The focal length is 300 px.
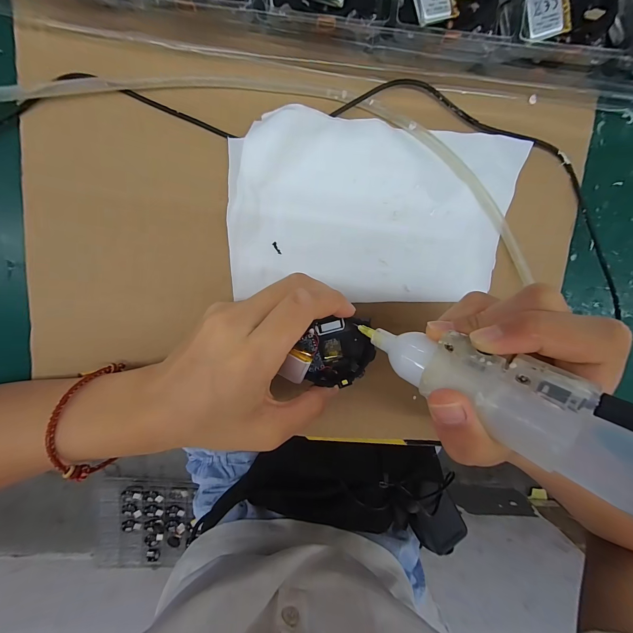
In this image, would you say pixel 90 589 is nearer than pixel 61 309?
No

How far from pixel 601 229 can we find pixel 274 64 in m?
0.263

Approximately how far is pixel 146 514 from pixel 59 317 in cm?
104.6

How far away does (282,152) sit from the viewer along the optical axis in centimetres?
18.3

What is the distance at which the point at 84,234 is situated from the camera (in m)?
0.224

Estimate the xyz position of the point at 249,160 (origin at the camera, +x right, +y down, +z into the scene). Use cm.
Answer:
(-4.1, -9.5, 18.1)

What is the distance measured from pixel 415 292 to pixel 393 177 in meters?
0.079

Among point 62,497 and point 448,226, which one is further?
point 62,497

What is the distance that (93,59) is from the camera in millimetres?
180

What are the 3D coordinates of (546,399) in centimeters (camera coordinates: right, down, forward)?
(8.3, 3.0, 10.7)

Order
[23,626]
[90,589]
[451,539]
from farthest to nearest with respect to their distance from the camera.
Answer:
1. [90,589]
2. [23,626]
3. [451,539]

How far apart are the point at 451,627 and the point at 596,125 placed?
2.969 feet

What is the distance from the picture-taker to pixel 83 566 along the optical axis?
37.68 inches

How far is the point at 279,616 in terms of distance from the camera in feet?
0.673

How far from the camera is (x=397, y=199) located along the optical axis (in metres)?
0.201

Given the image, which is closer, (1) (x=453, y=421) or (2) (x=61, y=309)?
(1) (x=453, y=421)

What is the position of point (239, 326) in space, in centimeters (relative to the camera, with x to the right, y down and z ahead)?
(-3.6, 0.5, 14.1)

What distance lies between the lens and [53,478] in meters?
0.928

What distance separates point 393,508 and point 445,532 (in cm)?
9.9

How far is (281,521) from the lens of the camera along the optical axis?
0.335 m

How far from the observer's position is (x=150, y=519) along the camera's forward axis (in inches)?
37.87

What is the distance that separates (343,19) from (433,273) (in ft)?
0.505

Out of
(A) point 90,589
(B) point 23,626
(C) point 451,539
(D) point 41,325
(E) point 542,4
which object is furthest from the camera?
(A) point 90,589
